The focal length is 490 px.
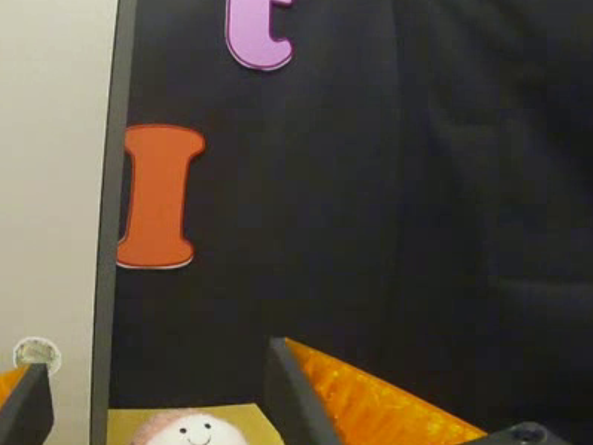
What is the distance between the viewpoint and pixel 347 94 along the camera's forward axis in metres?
1.034

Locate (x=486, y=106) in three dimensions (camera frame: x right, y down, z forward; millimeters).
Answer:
(435, -262, 976)

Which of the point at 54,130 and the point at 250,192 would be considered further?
the point at 250,192

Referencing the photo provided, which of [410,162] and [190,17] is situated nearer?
[190,17]

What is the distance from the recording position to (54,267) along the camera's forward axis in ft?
1.241

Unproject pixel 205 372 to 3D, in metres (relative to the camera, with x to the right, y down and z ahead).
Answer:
(-0.173, 0.368, 0.971)

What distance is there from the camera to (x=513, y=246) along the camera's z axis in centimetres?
95.1

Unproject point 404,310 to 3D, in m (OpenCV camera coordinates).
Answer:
(0.270, 0.239, 1.124)

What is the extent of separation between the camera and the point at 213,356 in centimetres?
97.1

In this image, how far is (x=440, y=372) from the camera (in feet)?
3.459

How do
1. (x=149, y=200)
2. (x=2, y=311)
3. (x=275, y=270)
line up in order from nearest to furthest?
(x=2, y=311) < (x=149, y=200) < (x=275, y=270)

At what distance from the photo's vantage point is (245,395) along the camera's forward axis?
40.18 inches

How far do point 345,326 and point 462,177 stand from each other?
0.452 metres

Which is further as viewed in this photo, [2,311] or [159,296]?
[159,296]

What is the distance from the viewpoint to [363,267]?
3.563 ft

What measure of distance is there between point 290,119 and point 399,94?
0.963ft

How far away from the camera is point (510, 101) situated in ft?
3.062

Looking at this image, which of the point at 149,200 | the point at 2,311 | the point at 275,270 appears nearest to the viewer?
the point at 2,311

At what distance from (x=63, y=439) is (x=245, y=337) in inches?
23.58

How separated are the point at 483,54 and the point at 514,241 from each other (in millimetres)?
454

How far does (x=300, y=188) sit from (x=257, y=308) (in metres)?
0.298

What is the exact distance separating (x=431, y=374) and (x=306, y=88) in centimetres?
79.4

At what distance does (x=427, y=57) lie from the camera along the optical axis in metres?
1.060
